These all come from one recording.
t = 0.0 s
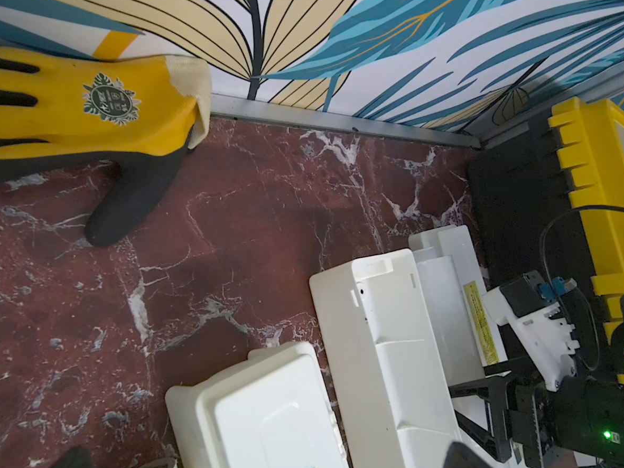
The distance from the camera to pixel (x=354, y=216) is 43.1 cm.
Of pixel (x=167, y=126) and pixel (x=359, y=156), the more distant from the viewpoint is pixel (x=359, y=156).
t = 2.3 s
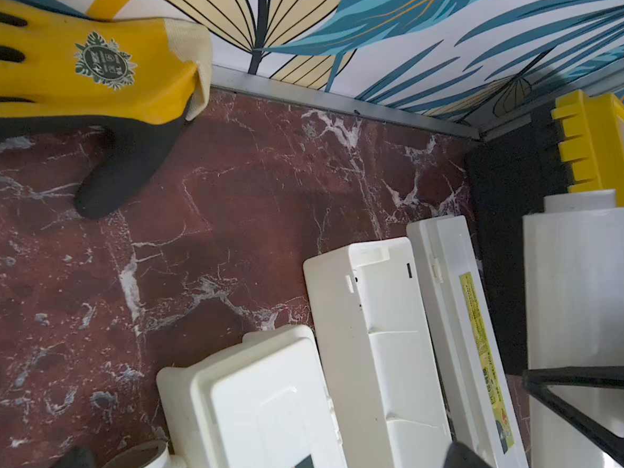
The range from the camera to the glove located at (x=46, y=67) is 21.4 cm.
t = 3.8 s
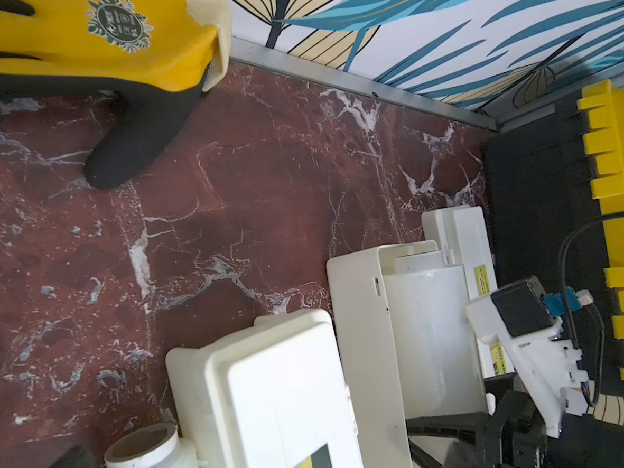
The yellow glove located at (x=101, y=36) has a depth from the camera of 21.7 cm.
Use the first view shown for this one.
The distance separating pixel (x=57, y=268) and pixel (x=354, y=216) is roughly 30.8 cm.
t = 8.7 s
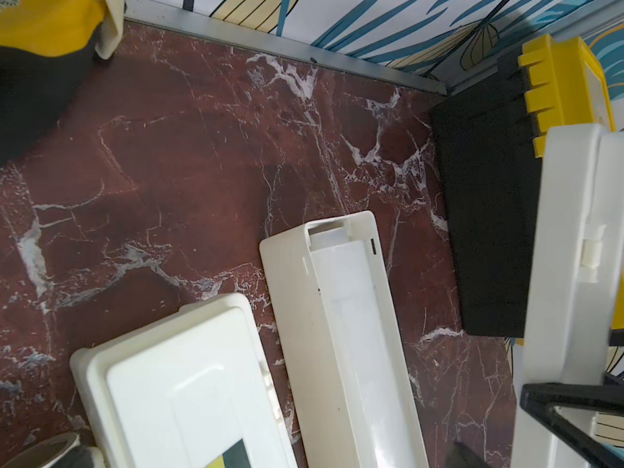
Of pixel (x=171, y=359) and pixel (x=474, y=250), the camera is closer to pixel (x=171, y=359).
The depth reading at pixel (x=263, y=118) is 34.7 cm.
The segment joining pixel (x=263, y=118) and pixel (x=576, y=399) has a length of 30.2 cm.
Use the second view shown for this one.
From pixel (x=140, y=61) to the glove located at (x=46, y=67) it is 6.4 cm.
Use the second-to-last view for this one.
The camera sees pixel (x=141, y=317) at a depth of 22.3 cm.
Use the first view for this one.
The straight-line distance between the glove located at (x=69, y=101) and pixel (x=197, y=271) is 14.9 cm.
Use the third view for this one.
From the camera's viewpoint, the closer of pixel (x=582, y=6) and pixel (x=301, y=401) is pixel (x=301, y=401).
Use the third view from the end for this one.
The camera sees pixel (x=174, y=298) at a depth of 25.7 cm.
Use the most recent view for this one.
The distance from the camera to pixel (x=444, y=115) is 57.5 cm.
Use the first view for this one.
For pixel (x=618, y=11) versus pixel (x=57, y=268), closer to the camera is pixel (x=57, y=268).
